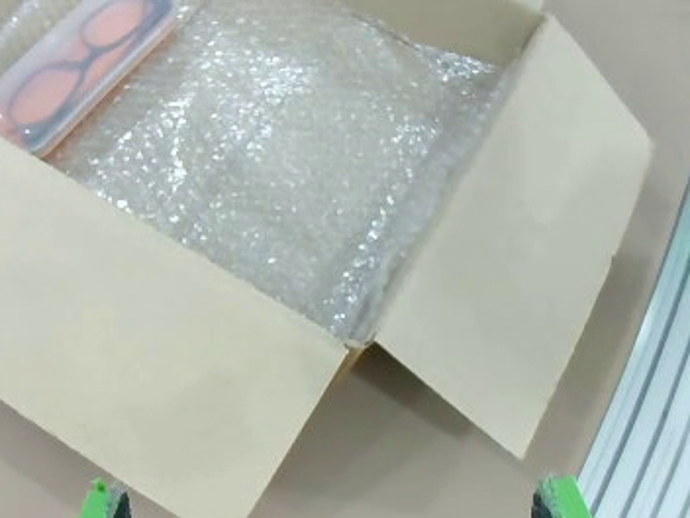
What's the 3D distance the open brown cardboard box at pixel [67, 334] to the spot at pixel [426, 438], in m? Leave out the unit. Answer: 0.222
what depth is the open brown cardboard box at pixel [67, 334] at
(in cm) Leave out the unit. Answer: 35.2
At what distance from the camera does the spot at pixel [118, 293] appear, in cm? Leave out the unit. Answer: 34.6
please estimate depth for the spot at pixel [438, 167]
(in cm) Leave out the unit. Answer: 45.2
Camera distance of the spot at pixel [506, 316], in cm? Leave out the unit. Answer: 37.6
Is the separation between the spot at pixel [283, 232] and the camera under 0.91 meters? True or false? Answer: true
